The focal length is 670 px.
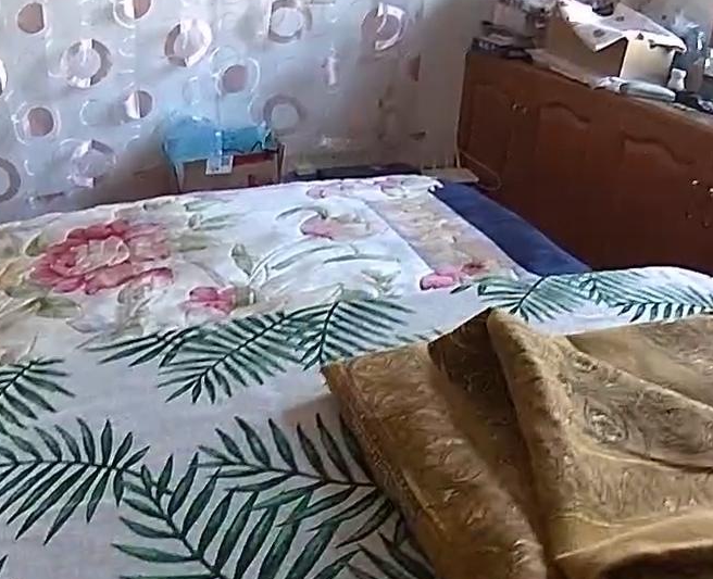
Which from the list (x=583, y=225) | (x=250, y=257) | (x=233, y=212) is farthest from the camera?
(x=583, y=225)

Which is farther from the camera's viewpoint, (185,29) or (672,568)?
(185,29)

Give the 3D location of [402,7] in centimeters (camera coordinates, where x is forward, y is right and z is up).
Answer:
(207.6, 11.1, 93.5)

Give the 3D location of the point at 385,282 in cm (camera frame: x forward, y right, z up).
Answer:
(107.1, 4.5, 1.0)

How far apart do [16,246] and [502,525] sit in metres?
1.272

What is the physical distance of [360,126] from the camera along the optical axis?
2.214 metres

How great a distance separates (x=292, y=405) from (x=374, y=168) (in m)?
1.966

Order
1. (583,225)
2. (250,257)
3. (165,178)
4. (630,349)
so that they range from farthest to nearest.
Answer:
(165,178) > (583,225) > (250,257) > (630,349)

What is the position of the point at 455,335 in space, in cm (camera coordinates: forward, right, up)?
(33.0, 4.9, -2.2)

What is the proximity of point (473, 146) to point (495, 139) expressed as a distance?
130mm

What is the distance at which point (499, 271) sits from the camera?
1133 mm

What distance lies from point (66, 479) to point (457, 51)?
7.231ft

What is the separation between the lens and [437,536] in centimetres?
23.5

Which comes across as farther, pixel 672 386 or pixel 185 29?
pixel 185 29

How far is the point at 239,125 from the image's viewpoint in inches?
81.65

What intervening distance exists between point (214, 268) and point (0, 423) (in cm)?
81.0

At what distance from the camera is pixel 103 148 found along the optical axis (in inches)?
76.66

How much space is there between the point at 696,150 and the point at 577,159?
0.427 meters

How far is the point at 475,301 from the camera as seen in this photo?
432 millimetres

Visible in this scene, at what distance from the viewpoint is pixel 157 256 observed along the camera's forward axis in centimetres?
116.5

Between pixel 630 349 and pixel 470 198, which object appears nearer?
pixel 630 349

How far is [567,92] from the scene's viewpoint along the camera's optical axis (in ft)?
5.976

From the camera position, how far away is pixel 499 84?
2.111m
